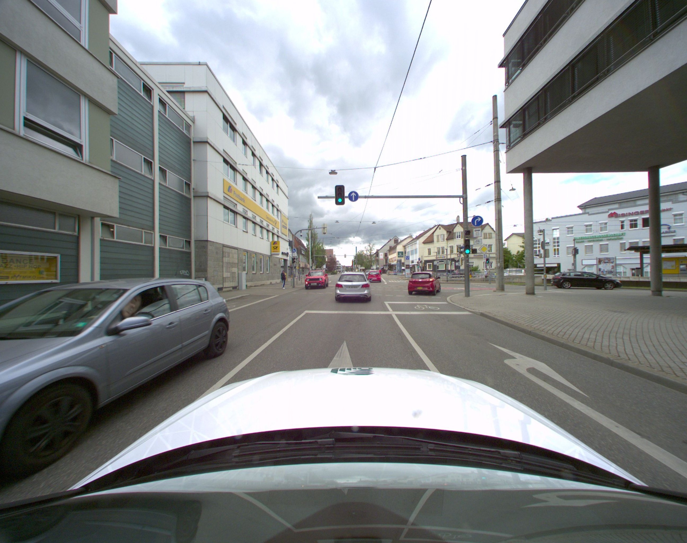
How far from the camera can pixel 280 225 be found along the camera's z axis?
36.2 m

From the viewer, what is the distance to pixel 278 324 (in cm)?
729

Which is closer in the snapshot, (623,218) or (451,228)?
(623,218)

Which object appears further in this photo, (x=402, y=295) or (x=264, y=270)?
(x=264, y=270)

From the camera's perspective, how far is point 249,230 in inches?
957

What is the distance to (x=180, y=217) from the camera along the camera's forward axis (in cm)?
1540

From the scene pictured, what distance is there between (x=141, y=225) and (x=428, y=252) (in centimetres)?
6349

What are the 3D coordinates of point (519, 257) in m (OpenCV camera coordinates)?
(39.38, -2.89, 59.04)

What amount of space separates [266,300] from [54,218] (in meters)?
8.43

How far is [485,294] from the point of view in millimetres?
14445

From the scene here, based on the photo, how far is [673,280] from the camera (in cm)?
2307

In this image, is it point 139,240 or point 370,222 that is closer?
point 139,240

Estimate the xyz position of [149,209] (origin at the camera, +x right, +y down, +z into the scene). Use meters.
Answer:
(-10.12, -3.02, 13.10)

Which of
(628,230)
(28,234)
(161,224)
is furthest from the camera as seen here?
(628,230)

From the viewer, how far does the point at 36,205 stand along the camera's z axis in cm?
804

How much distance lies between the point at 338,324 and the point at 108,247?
10553 millimetres

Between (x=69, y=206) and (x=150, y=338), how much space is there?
8.90m

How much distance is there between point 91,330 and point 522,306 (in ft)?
39.4

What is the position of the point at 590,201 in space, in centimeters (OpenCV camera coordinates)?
(3970, -1113, 4207)

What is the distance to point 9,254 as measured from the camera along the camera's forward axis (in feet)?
24.7

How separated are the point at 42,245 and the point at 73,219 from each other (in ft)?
5.19

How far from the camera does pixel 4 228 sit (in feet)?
24.4

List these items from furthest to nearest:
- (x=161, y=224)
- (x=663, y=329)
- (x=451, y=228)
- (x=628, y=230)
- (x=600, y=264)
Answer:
(x=451, y=228)
(x=628, y=230)
(x=600, y=264)
(x=161, y=224)
(x=663, y=329)
